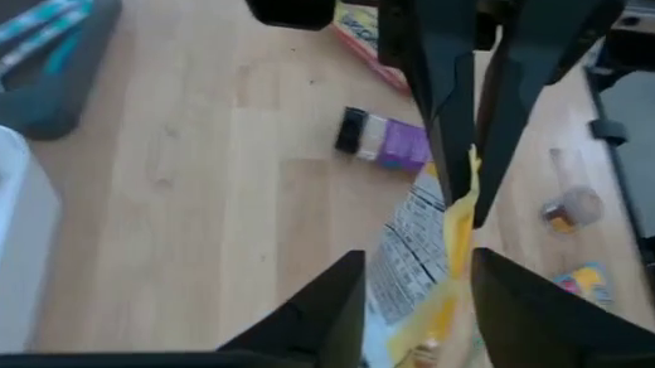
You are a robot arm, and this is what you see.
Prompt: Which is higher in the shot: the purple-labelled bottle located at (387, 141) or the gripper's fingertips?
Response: The purple-labelled bottle located at (387, 141).

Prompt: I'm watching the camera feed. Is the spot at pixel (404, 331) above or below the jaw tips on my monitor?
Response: Below.

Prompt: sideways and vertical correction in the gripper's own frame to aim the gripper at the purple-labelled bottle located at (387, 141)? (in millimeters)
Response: Left: 2mm and down: 34mm.

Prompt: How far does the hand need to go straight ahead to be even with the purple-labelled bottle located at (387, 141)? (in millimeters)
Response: 289mm.

